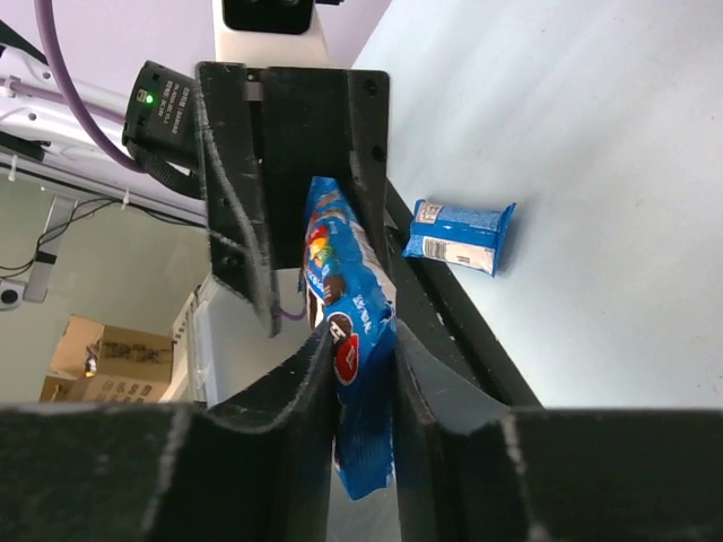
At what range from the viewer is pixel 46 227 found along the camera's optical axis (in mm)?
721

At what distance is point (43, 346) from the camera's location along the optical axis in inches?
45.41

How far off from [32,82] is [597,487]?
460 mm

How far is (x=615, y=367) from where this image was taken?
29.1 cm

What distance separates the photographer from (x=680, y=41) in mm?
311

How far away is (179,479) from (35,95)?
17.17 inches

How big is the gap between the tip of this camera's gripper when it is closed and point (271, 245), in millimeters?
104

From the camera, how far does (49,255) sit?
2.437ft

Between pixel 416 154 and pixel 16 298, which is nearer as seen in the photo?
pixel 416 154

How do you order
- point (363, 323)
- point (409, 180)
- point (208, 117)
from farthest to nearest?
1. point (409, 180)
2. point (208, 117)
3. point (363, 323)

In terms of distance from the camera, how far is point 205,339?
0.912 m

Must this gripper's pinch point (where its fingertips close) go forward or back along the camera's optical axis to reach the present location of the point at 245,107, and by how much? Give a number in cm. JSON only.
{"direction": "forward", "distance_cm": 4.9}

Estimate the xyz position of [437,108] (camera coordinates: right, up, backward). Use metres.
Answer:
(0.082, 0.190, -0.507)

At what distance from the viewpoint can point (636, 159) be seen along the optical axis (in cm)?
31.4

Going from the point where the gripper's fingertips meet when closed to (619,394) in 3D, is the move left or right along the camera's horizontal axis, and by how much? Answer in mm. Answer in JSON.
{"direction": "right", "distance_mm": 166}

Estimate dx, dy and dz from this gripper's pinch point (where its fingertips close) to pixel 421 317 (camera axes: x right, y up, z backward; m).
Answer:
(0.056, -0.027, -0.291)

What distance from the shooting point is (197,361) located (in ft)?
3.010

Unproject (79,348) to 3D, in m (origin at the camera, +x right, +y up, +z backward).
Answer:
(-0.742, -0.193, -1.131)

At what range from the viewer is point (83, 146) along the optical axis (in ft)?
1.226

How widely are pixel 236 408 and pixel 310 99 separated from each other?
0.582 ft

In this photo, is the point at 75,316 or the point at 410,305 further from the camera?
the point at 75,316

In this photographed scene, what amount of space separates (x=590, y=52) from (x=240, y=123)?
32.0 centimetres

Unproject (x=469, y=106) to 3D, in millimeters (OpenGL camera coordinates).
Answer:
(109, 177, -466)

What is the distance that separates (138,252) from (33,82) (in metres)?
0.988

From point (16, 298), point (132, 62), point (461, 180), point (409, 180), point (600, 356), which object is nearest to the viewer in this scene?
point (600, 356)

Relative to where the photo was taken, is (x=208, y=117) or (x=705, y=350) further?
(x=705, y=350)

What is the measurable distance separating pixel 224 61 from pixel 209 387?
2.390 feet
